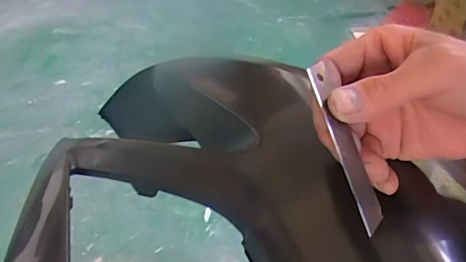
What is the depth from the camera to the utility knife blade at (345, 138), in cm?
22.8
